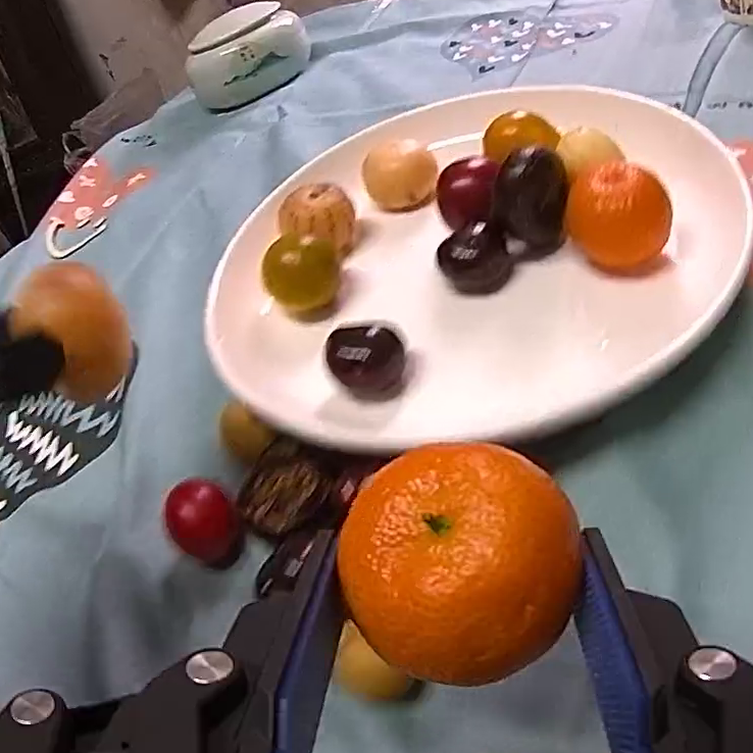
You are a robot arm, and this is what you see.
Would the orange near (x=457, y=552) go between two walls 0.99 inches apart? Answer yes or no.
no

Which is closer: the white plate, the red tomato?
red tomato

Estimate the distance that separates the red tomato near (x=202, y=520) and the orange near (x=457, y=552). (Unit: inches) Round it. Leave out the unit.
6

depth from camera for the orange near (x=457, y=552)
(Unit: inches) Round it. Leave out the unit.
4

